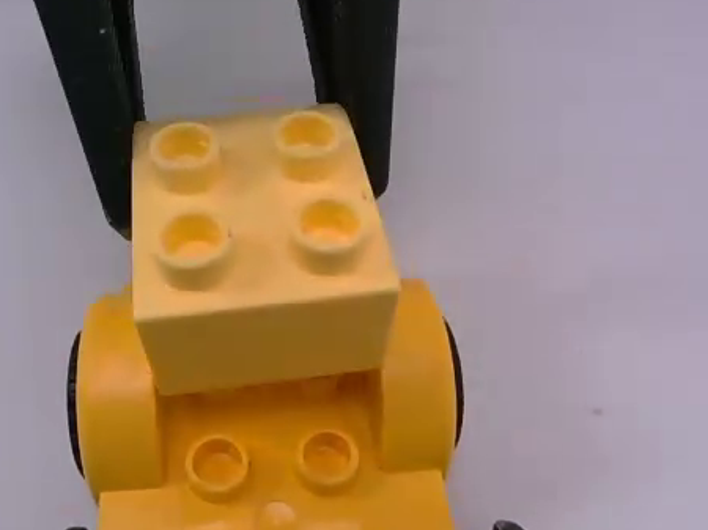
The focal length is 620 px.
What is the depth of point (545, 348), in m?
0.129
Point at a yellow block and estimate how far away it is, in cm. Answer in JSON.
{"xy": [265, 277], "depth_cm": 7.5}
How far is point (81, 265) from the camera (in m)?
0.140
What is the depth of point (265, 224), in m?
0.079
